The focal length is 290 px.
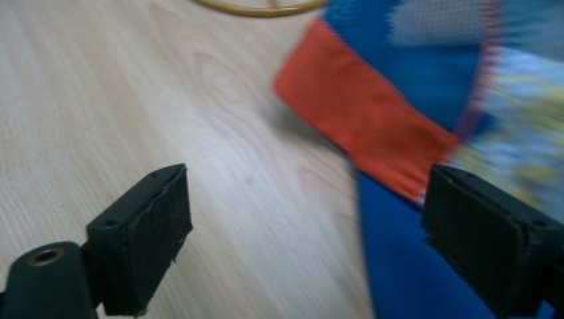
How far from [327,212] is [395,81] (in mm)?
66

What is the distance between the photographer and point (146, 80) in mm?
165

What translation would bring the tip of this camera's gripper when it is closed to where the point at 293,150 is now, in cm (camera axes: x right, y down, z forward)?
(-0.3, -1.1, 3.8)

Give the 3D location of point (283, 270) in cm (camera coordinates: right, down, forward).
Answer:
(0.1, 4.7, 12.3)

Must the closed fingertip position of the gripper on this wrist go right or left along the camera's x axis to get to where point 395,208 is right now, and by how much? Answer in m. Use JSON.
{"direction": "right", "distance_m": 0.042}

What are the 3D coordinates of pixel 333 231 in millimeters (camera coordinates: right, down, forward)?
(24, 33, 132)

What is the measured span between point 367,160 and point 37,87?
0.18m

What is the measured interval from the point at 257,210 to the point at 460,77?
9.9 cm

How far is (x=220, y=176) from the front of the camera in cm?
14.1

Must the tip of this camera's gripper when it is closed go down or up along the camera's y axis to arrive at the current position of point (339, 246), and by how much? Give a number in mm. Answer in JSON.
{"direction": "down", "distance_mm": 33}

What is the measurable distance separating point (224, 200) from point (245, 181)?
0.53 inches

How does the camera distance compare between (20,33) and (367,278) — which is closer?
(367,278)

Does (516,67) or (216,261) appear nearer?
(516,67)

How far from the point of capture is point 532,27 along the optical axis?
95 mm

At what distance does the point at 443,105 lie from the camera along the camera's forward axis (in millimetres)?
110

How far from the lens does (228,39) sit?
0.603 feet

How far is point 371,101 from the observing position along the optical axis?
0.434 feet

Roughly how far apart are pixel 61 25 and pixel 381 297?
0.770 feet

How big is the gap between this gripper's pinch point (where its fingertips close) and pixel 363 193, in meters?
0.04

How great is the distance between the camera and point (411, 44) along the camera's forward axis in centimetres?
12.0

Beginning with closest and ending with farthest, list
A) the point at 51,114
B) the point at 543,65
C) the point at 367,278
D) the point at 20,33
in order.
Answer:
the point at 543,65, the point at 367,278, the point at 51,114, the point at 20,33

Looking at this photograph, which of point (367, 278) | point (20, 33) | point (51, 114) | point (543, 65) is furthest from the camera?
point (20, 33)

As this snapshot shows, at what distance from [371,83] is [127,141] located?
0.404ft

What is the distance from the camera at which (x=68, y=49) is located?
0.17 metres

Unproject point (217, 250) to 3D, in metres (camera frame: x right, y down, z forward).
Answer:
(-0.028, 0.040, 0.125)

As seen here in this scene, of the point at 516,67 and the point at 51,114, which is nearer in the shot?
the point at 516,67

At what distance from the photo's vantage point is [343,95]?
13.5 centimetres
